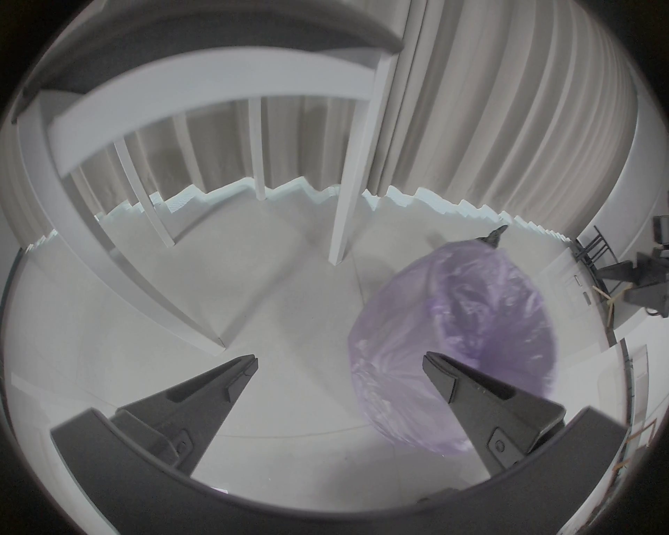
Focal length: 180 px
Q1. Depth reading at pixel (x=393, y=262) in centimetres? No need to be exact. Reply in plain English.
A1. The camera is 50 cm from pixel (x=393, y=262).

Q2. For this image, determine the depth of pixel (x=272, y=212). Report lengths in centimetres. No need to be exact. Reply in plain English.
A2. It's 56 cm away.

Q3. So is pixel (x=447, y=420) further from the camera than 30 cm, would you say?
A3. no

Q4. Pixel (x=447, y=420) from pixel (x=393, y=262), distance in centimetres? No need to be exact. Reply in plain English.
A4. It's about 42 cm.

